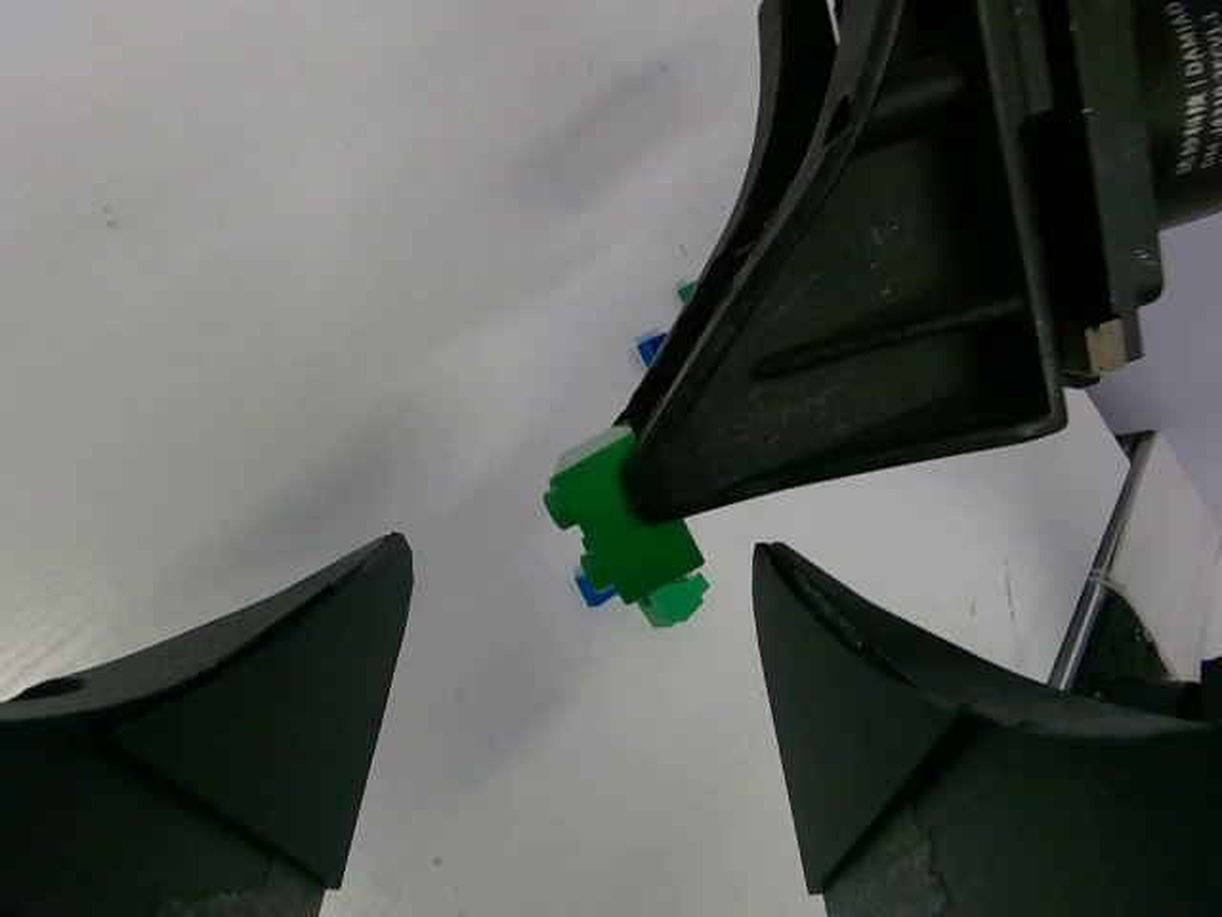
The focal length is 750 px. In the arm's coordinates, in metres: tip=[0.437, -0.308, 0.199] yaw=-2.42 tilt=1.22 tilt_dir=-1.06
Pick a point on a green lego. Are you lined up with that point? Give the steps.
Green lego: at (634, 558)
Spot straight below the gripper: (370, 615)
Offset right in the image ≈ 0.012 m
Offset up in the image ≈ 0.000 m
Image right, in the arm's axes = (cos(yaw), sin(yaw)) = (cos(-2.42), sin(-2.42)) = (-0.751, -0.661)
Image up, in the arm's axes = (-sin(yaw), cos(yaw)) = (0.661, -0.751)
Move = offset right × image right + offset up × image up = 0.012 × (-0.751, -0.661) + 0.000 × (0.661, -0.751) = (-0.009, -0.008) m
Goal = tip + move = (0.437, -0.308) + (-0.009, -0.008) = (0.428, -0.316) m
Length of the move = √((-0.009)² + (-0.008)²) = 0.012 m
Lined up (within 0.02 m)? 0.012 < 0.02, so yes
